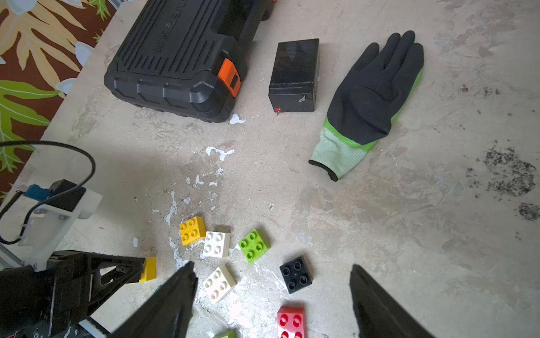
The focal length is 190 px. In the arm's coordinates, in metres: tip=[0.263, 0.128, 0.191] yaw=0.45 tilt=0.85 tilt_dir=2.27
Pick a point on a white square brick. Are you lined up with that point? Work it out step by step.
White square brick: at (216, 241)
Spot straight below the gripper: (304, 257)
Error right in the picture ~ -0.124 m
Error up in the picture ~ 0.018 m
Picture right, in the arm's axes = (cos(yaw), sin(yaw)) = (cos(0.45), sin(0.45)) = (0.900, 0.435)
Picture up, in the arm's axes = (-sin(yaw), cos(yaw)) = (-0.435, 0.900)
Move = error right * picture right + error up * picture up = -0.124 * (0.900, 0.435) + 0.018 * (-0.435, 0.900) = (-0.119, -0.038) m
New position = tip + move = (0.263, 0.128) + (-0.119, -0.038) = (0.144, 0.090) m
Distance to move = sqrt((-0.119)**2 + (-0.038)**2) = 0.125 m
Lined up (within 0.02 m)? 0.125 >= 0.02, so no
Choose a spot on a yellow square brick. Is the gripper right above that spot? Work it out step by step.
Yellow square brick: at (192, 229)
Spot straight below the gripper: (304, 257)
Error right in the picture ~ -0.170 m
Error up in the picture ~ 0.033 m
Picture right, in the arm's axes = (cos(yaw), sin(yaw)) = (cos(0.45), sin(0.45)) = (0.900, 0.435)
Picture up, in the arm's axes = (-sin(yaw), cos(yaw)) = (-0.435, 0.900)
Move = error right * picture right + error up * picture up = -0.170 * (0.900, 0.435) + 0.033 * (-0.435, 0.900) = (-0.167, -0.044) m
New position = tip + move = (0.263, 0.128) + (-0.167, -0.044) = (0.096, 0.084) m
Distance to move = sqrt((-0.167)**2 + (-0.044)**2) = 0.173 m
Lined up (within 0.02 m)? 0.173 >= 0.02, so no
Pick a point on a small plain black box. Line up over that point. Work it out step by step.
Small plain black box: at (295, 73)
Spot straight below the gripper: (304, 257)
Error right in the picture ~ 0.004 m
Error up in the picture ~ 0.246 m
Picture right, in the arm's axes = (cos(yaw), sin(yaw)) = (cos(0.45), sin(0.45)) = (0.900, 0.435)
Picture up, in the arm's axes = (-sin(yaw), cos(yaw)) = (-0.435, 0.900)
Move = error right * picture right + error up * picture up = 0.004 * (0.900, 0.435) + 0.246 * (-0.435, 0.900) = (-0.103, 0.223) m
New position = tip + move = (0.263, 0.128) + (-0.103, 0.223) = (0.160, 0.351) m
Distance to move = sqrt((-0.103)**2 + 0.223**2) = 0.246 m
Lined up to begin with (within 0.02 m)? 0.246 >= 0.02, so no
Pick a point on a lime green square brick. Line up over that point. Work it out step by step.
Lime green square brick: at (254, 247)
Spot straight below the gripper: (304, 257)
Error right in the picture ~ -0.068 m
Error up in the picture ~ 0.011 m
Picture right, in the arm's axes = (cos(yaw), sin(yaw)) = (cos(0.45), sin(0.45)) = (0.900, 0.435)
Picture up, in the arm's axes = (-sin(yaw), cos(yaw)) = (-0.435, 0.900)
Move = error right * picture right + error up * picture up = -0.068 * (0.900, 0.435) + 0.011 * (-0.435, 0.900) = (-0.066, -0.020) m
New position = tip + move = (0.263, 0.128) + (-0.066, -0.020) = (0.197, 0.108) m
Distance to move = sqrt((-0.066)**2 + (-0.020)**2) = 0.069 m
Lined up to begin with (within 0.02 m)? 0.069 >= 0.02, so no
